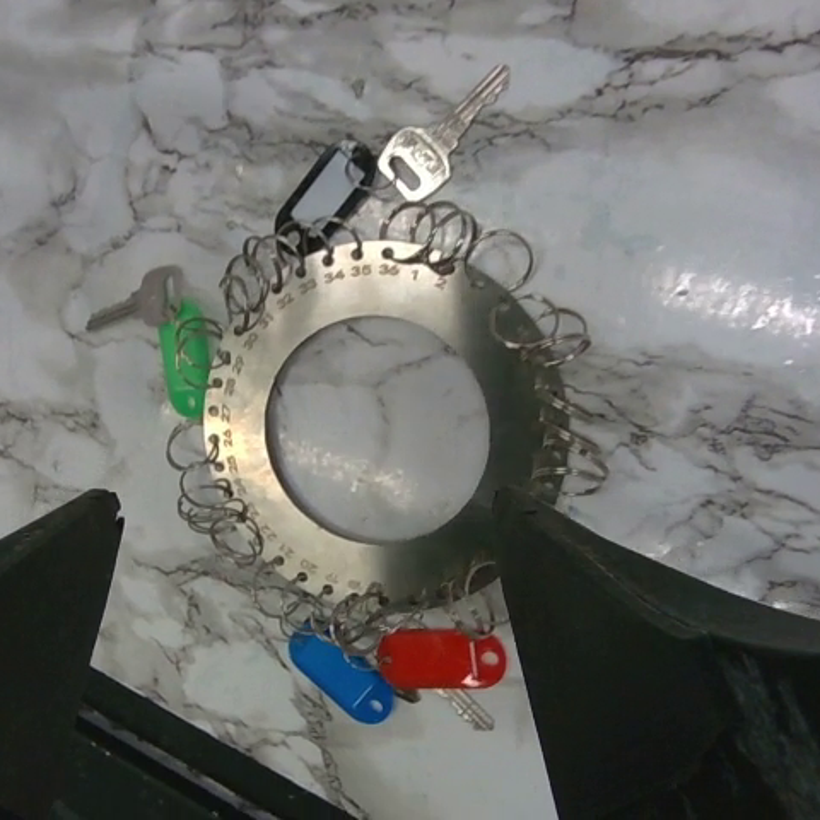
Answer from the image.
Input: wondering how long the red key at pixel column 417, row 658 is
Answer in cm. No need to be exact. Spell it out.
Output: Five centimetres.
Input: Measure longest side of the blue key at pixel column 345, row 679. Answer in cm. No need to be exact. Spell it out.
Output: Five centimetres.
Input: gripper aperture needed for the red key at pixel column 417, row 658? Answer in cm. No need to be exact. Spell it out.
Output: Two centimetres.
